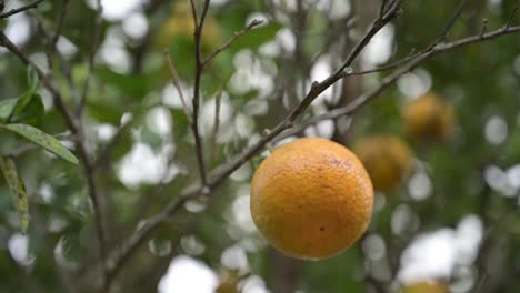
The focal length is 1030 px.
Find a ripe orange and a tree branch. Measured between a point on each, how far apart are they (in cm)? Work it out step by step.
Ripe orange: at (311, 199), depth ≈ 60.1 cm
Tree branch: at (232, 40), depth ≈ 62.1 cm
Difference across the image ≈ 10.6 cm
Depth difference = 62.1 - 60.1 = 2.0 cm
Straight-line distance = sqrt(difference across the image^2 + depth difference^2) = sqrt(10.6^2 + 2.0^2) = 10.8 cm
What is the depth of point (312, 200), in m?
0.601
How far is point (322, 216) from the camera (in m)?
0.602
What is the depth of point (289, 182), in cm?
60.6
